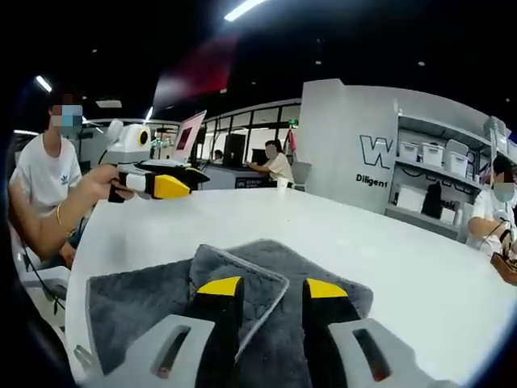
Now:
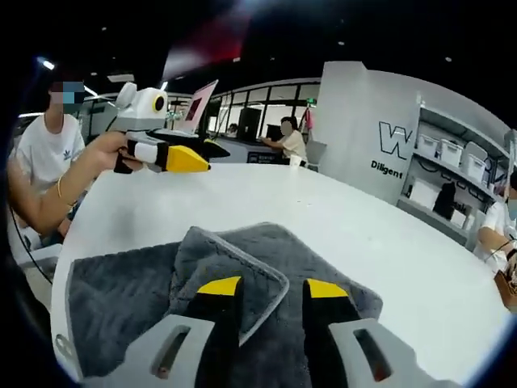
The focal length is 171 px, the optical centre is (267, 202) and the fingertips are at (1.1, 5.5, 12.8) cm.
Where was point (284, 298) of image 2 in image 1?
[283, 298]
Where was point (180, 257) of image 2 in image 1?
[194, 270]
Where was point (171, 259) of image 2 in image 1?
[186, 272]
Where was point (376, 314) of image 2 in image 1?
[368, 304]
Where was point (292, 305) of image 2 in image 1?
[293, 305]
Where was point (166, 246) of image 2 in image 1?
[179, 263]
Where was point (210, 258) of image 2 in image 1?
[220, 269]
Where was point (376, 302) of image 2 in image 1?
[365, 293]
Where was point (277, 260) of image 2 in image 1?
[275, 268]
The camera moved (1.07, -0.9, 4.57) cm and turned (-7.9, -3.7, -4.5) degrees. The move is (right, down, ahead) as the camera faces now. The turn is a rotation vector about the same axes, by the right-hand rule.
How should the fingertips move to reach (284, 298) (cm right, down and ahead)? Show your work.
Same point in image 1: (283, 298)
Lens distortion: large, but it has little effect on this depth
Corrected for the turn = (283, 298) rotated by (7.9, 3.7, 4.5) degrees = (287, 271)
Parallax in y = 271 - 298 = -27 px
Pixels from centre = 271 - 202 = 69 px
Depth = (focal length * move down - pixels from centre * move ahead) / parallax = (171 * (-0.9) - 69 * 4.57) / (-27) = (-153.9 - 315.33) / (-27) = -469.23 / (-27) = 17.4 cm
Right of the camera ≈ 1.9 cm
Down from the camera ≈ 11.1 cm
From the fingertips = (right, down, depth) - fingertips = (1.9, 11.1, 17.4) - (1.1, 5.5, 12.8) = (0.8, 5.6, 4.6) cm
Is that point where the fingertips would close? no
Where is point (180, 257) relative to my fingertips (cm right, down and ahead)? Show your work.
Same point in image 1: (194, 270)
Lens distortion: large, but it has little effect on this depth
Corrected for the turn = (194, 270) rotated by (7.9, 3.7, 4.5) degrees = (206, 238)
Parallax in x = 206 - 180 = 26 px
Pixels from centre = 206 - 267 = -61 px
Depth = (focal length * move right - pixels from centre * move ahead) / parallax = (171 * 1.07 - (-61) * 4.57) / 26 = (182.97 - (-278.77)) / 26 = 461.74 / 26 = 17.8 cm
Right of the camera ≈ -10.4 cm
Down from the camera ≈ 6.6 cm
From the fingertips = (right, down, depth) - fingertips = (-10.4, 6.6, 17.8) - (1.1, 5.5, 12.8) = (-11.5, 1.1, 5.0) cm
Is that point where the fingertips would close? no
